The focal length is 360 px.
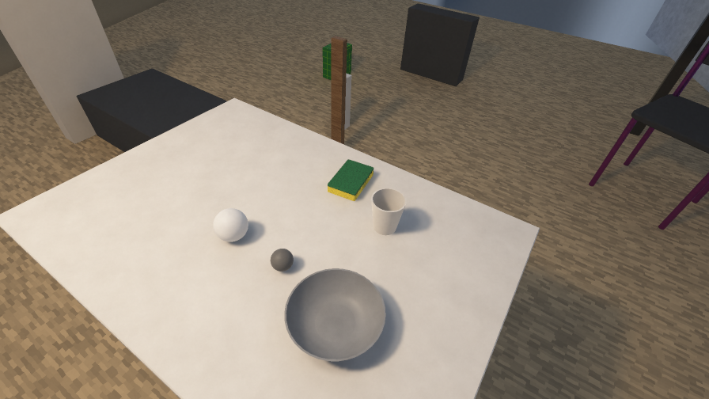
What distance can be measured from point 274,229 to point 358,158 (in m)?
0.313

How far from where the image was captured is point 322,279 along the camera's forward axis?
63.3 cm

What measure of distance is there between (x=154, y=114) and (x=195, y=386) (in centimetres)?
174.2

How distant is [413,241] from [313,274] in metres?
0.234

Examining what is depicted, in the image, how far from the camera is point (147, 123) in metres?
1.813

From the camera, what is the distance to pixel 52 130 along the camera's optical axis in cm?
219.4

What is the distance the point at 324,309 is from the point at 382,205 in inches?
10.10

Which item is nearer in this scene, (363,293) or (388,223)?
(363,293)

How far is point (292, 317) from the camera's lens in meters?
0.581

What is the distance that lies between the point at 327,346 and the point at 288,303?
93mm

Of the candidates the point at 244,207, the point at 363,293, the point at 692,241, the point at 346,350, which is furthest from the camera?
the point at 692,241

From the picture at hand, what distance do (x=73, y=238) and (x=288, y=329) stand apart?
0.503 metres

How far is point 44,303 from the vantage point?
1.367 m

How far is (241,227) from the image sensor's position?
69.4cm

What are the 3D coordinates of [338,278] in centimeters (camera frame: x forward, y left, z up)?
(63.7, 2.9, -14.1)

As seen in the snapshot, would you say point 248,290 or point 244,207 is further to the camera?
point 244,207

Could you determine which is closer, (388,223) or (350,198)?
(388,223)

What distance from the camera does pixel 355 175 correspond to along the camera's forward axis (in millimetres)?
855

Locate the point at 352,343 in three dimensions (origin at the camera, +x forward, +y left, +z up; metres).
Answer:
(0.576, 0.003, -0.232)

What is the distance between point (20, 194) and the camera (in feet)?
5.855

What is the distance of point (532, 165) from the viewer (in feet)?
7.038

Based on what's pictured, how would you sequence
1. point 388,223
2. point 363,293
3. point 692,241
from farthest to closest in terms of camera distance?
point 692,241 > point 388,223 > point 363,293

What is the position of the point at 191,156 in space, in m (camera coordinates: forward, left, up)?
(0.921, 0.420, 0.111)
